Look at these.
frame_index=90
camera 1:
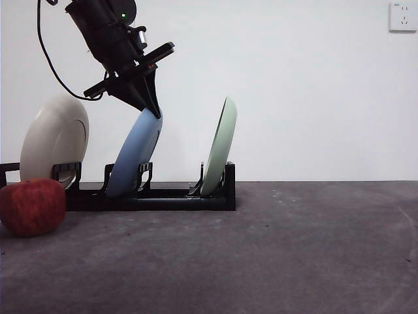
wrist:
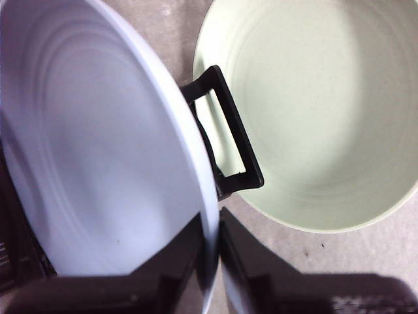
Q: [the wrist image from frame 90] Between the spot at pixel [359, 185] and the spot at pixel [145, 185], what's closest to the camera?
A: spot at pixel [145, 185]
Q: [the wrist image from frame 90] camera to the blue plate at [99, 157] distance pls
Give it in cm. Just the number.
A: 17.1
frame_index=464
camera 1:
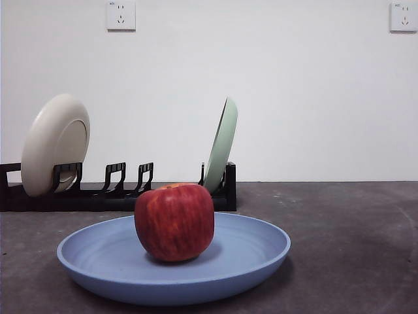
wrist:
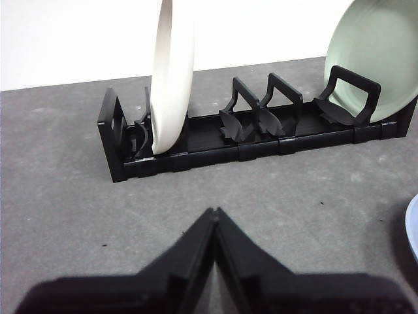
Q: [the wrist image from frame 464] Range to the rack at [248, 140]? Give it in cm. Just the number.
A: 37.6
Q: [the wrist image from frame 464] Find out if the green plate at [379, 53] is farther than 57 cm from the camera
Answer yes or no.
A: No.
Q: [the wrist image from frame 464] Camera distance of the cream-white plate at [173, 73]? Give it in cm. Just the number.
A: 26.8
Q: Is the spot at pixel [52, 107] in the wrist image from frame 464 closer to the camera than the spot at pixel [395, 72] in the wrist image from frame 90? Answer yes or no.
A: No.
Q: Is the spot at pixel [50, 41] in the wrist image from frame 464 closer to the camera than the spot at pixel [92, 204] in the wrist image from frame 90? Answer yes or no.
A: No.
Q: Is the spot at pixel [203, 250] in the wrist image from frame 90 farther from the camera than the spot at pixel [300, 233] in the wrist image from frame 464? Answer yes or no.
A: No.
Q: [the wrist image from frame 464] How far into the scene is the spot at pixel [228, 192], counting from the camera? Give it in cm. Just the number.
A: 32.7
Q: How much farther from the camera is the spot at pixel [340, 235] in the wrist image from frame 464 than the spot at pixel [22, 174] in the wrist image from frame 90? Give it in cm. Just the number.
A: 4.9
